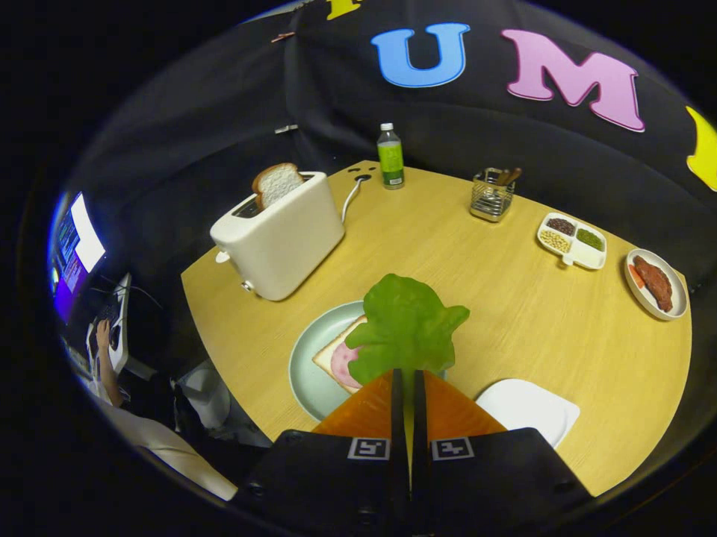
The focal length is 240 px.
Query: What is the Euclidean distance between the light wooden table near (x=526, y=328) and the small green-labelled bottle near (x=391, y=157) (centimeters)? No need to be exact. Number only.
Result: 54
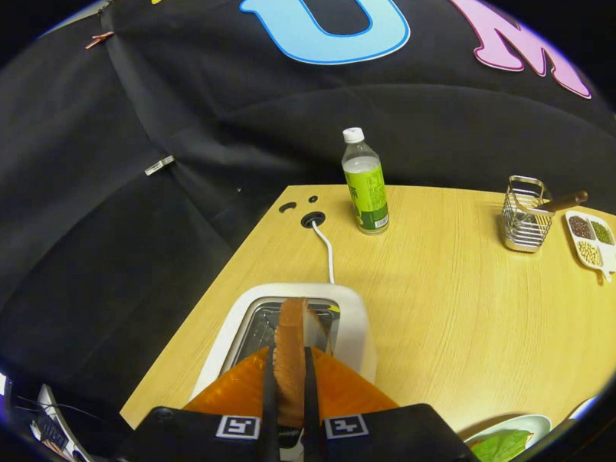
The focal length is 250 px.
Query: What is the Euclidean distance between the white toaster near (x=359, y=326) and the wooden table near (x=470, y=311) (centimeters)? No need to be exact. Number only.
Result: 22
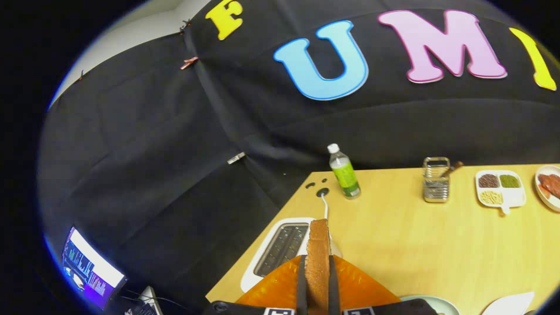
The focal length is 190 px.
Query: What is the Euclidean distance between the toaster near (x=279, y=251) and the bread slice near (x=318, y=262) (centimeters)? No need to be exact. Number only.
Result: 24
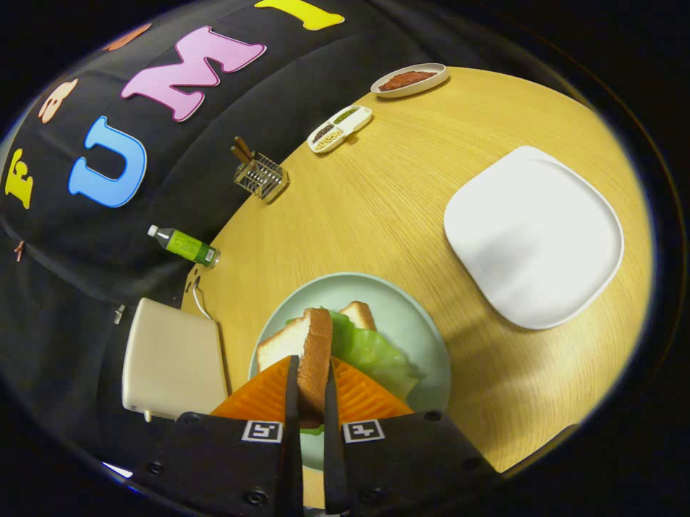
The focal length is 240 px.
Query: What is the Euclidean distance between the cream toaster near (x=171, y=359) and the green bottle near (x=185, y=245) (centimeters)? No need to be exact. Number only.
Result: 39
